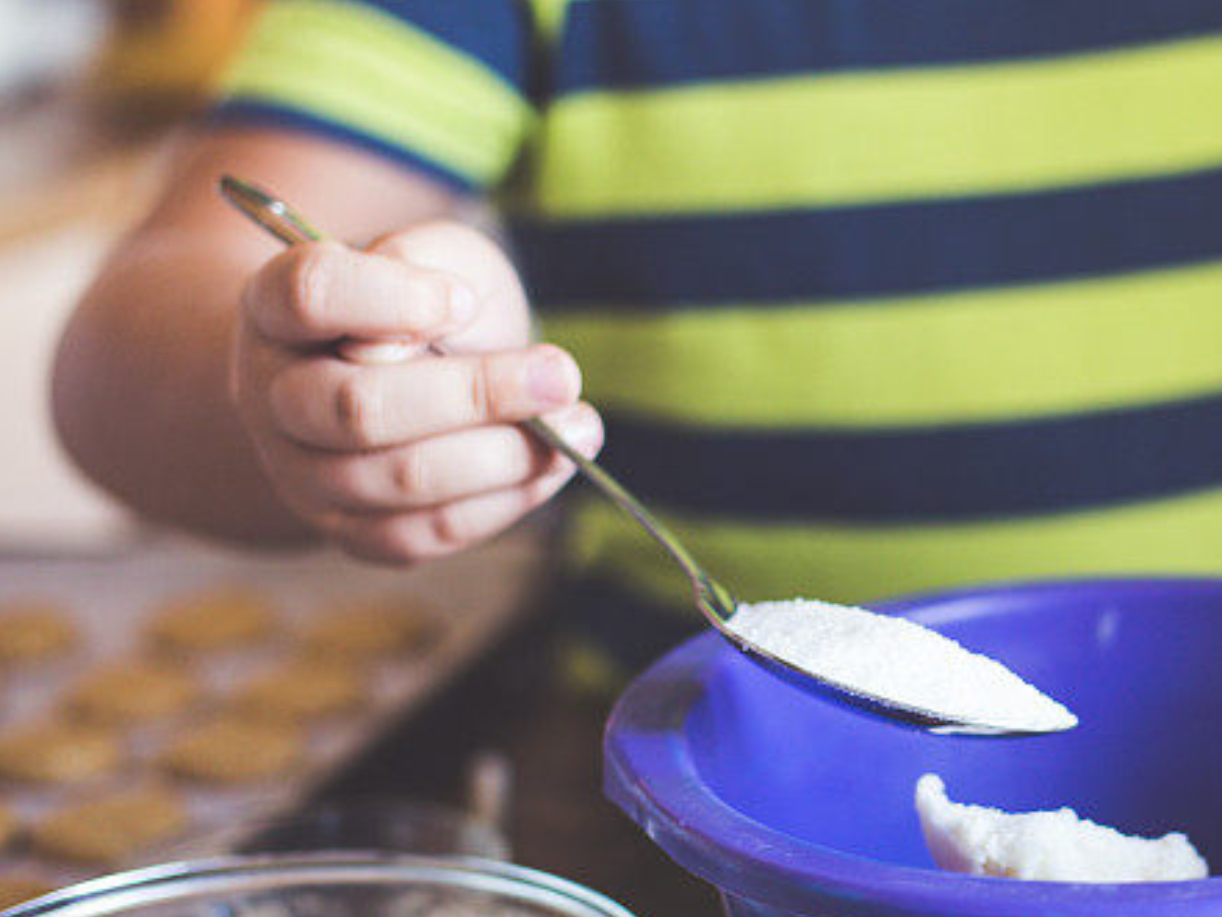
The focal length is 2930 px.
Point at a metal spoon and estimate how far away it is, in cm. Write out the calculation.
Position in the image: (644, 519)
Opposite edges: (220, 178), (1010, 735)
Span in the image = √((1010 - 220)² + (735 - 178)²) = 967 px
True span ≈ 22.2 cm
Depth = focal length · true span / span in the image = 2930 · 22.2 / 967 = 67.3 cm
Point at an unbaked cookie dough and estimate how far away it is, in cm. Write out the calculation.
Position in the image: (234, 752)
Opposite edges: (156, 760), (300, 746)
Span in the image = √((300 - 156)² + (760 - 746)²) = 145 px
True span ≈ 4.8 cm
Depth = focal length · true span / span in the image = 2930 · 4.8 / 145 = 97.0 cm
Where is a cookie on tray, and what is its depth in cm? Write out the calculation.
Position in the image: (109, 824)
Opposite edges: (31, 840), (184, 807)
Span in the image = √((184 - 31)² + (840 - 807)²) = 157 px
True span ≈ 4.7 cm
Depth = focal length · true span / span in the image = 2930 · 4.7 / 157 = 87.7 cm
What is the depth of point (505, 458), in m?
0.67
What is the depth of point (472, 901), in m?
0.67
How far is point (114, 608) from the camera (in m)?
1.13
